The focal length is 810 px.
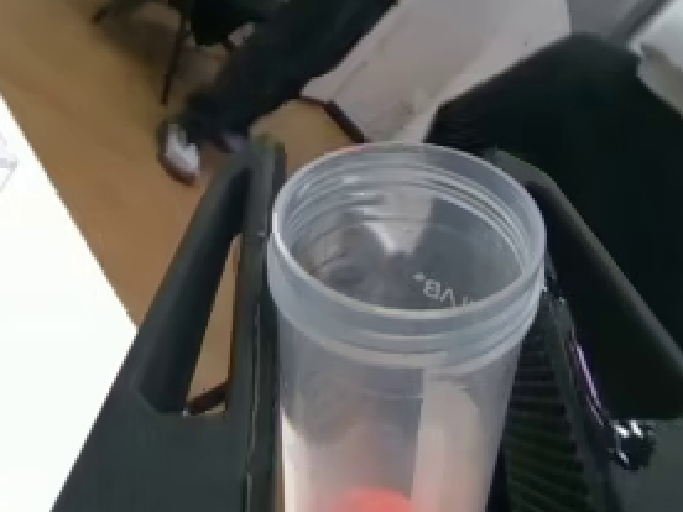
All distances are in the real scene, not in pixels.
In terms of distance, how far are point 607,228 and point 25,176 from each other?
1.677 ft

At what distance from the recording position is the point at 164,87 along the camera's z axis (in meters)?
2.55

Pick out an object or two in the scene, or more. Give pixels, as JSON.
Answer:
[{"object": "tube", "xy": [397, 374]}]

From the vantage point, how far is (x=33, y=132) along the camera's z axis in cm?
185.6

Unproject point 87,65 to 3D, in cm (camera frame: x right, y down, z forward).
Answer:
(-74.4, -56.0, 230.6)

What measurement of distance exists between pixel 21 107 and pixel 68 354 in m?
1.72

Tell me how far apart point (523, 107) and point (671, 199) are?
0.642ft

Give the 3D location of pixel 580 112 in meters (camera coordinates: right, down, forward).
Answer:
(0.232, -0.141, 0.783)

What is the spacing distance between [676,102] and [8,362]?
615mm

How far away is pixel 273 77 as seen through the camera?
2236 millimetres

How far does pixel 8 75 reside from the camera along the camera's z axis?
1973 mm

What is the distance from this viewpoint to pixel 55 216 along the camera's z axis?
1.418ft

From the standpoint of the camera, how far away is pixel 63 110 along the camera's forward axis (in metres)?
2.04

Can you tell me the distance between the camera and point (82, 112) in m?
2.09

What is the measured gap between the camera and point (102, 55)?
2431 millimetres
